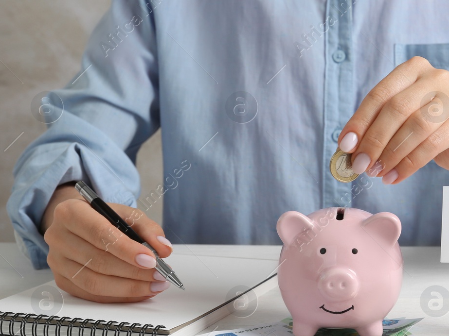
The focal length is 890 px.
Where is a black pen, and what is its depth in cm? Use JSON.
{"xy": [125, 229], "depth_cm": 72.5}
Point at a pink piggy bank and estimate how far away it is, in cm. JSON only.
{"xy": [339, 270], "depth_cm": 60.2}
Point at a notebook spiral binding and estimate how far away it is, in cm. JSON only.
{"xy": [60, 323], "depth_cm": 63.9}
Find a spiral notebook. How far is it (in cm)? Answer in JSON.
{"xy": [139, 317], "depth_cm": 66.3}
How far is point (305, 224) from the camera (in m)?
0.624
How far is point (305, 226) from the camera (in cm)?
62.6
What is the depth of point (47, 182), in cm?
83.6
